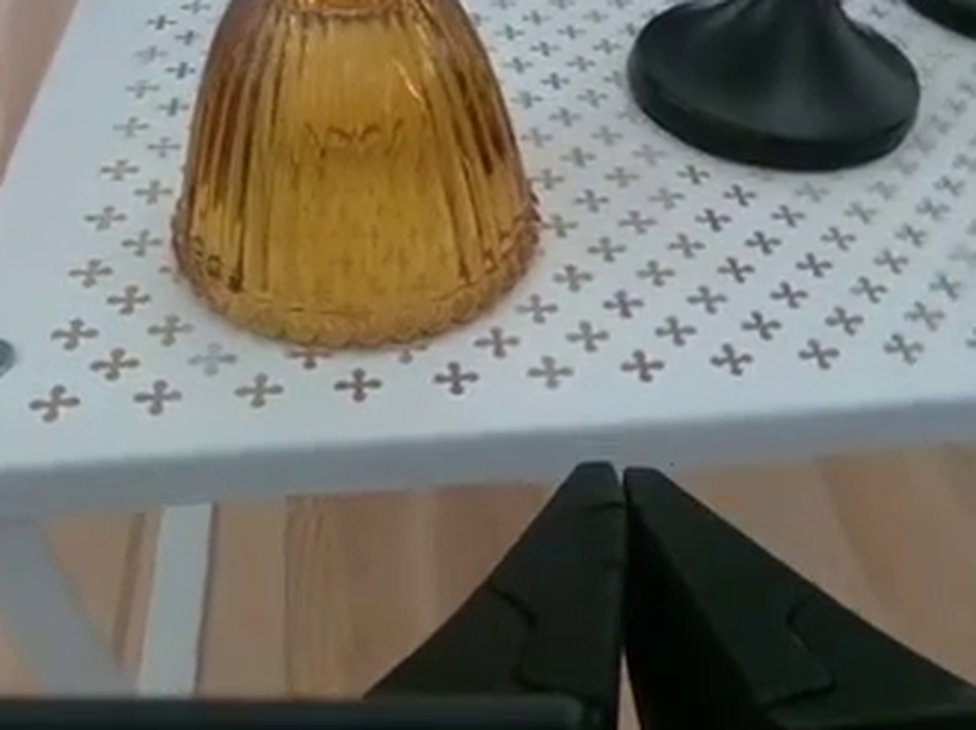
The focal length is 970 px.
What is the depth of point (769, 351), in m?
0.169
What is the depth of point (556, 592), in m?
0.074
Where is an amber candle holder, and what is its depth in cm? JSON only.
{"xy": [354, 221], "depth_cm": 15.7}
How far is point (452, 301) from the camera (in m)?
0.166
